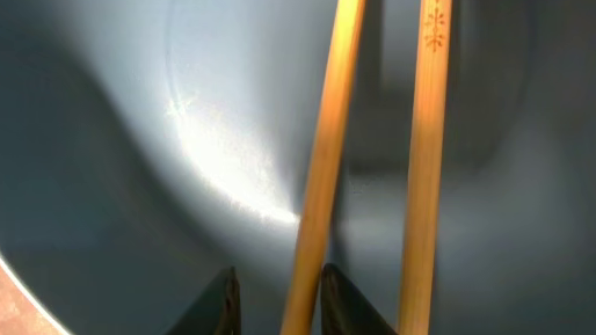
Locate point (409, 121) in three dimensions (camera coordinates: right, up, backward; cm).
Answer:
(3.7, 1.5, -12.7)

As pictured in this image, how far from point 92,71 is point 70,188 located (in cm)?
3.8

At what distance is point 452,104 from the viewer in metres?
0.126

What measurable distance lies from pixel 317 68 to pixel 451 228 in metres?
0.070

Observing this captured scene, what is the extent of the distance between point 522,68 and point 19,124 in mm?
150

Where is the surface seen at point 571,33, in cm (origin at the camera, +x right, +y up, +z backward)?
(8.3, 4.1, -12.0)

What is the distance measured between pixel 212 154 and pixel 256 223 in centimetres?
2.9

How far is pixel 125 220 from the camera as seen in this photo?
4.53 inches

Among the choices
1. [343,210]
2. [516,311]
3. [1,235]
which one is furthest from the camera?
[343,210]

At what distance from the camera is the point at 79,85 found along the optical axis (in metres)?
0.111

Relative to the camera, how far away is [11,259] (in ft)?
0.282

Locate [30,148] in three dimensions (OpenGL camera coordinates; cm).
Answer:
(-7.2, 0.5, -9.6)

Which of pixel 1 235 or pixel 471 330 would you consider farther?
pixel 471 330

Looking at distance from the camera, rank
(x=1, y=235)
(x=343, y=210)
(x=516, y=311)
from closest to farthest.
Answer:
(x=1, y=235)
(x=516, y=311)
(x=343, y=210)

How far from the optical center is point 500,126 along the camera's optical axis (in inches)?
5.00

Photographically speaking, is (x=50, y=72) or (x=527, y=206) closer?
(x=50, y=72)

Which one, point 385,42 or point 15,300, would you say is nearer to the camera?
point 385,42

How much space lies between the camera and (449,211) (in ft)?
0.433

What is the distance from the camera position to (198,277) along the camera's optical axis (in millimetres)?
122

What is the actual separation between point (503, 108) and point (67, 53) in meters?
0.138

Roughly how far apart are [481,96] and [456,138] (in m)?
0.015

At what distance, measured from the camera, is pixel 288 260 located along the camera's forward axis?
0.135 metres

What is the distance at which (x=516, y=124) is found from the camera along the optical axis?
0.127 metres
